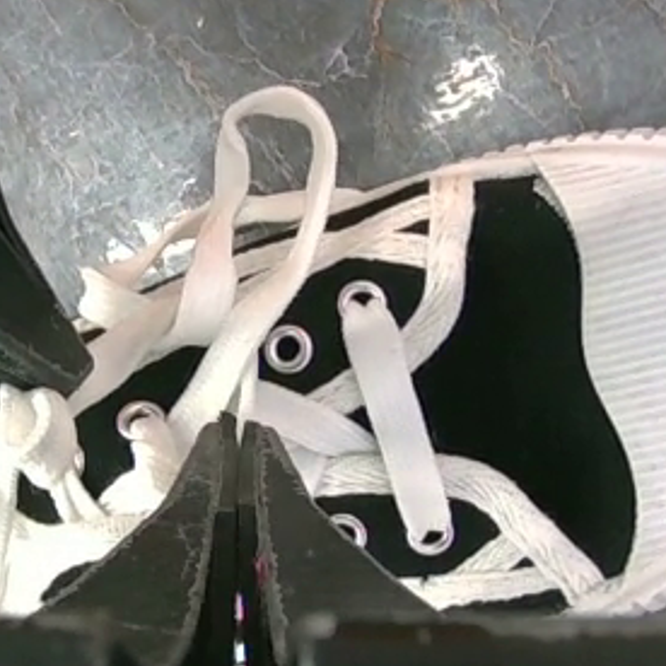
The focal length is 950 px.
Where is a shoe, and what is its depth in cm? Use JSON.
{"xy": [565, 375], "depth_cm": 16.9}
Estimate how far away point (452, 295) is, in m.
0.168
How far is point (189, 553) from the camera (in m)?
0.094
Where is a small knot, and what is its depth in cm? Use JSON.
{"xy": [34, 442], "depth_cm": 14.0}
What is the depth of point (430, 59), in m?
0.216
